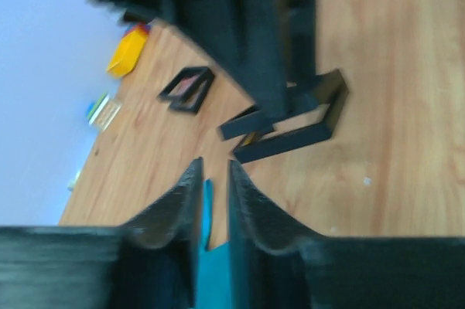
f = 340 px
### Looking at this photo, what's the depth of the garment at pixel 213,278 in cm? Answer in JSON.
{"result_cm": 31.4}

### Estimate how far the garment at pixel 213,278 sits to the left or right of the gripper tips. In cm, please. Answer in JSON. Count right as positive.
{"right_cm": -0.4}

